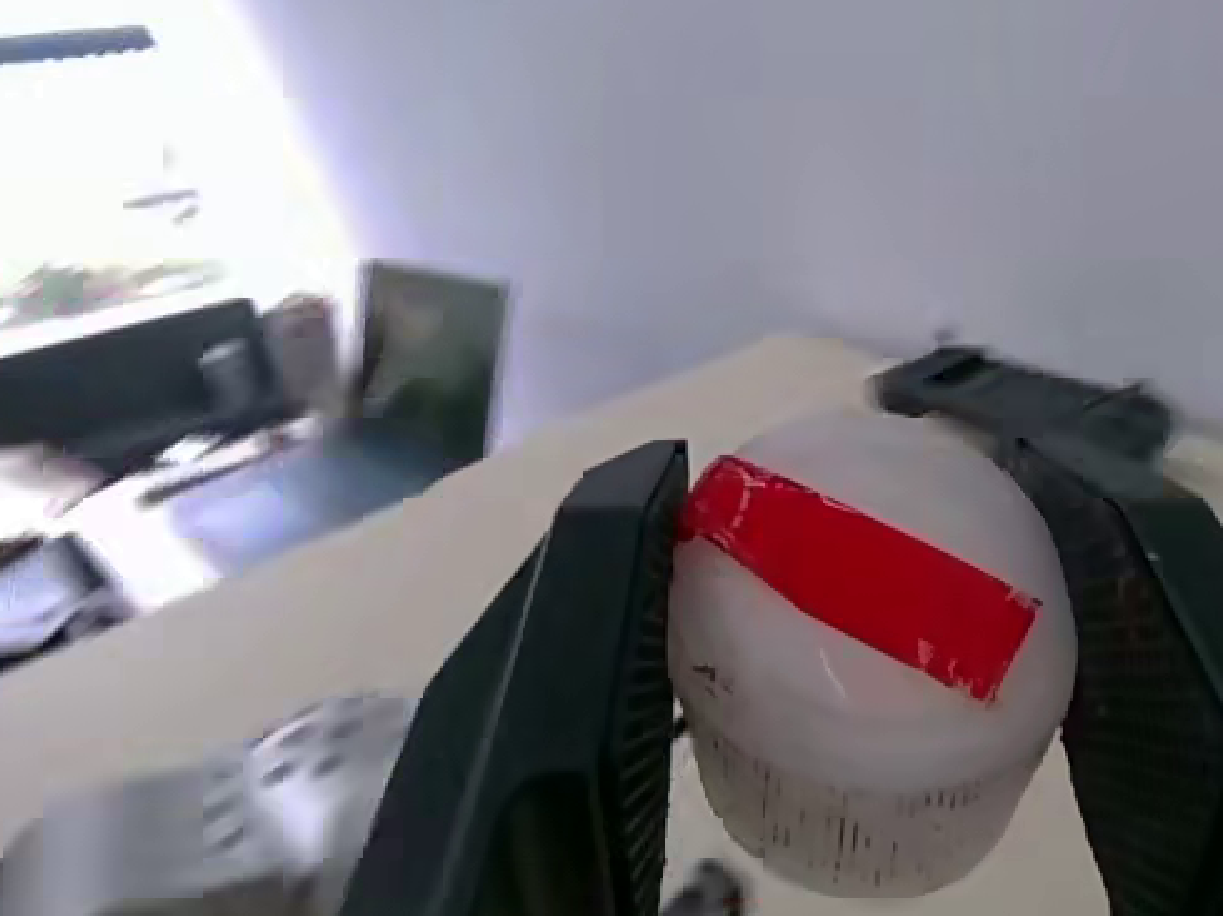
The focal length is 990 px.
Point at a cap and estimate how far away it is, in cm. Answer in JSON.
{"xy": [864, 641], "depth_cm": 7.4}
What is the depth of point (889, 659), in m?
0.073
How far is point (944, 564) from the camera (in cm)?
7.5
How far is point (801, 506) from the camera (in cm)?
7.9
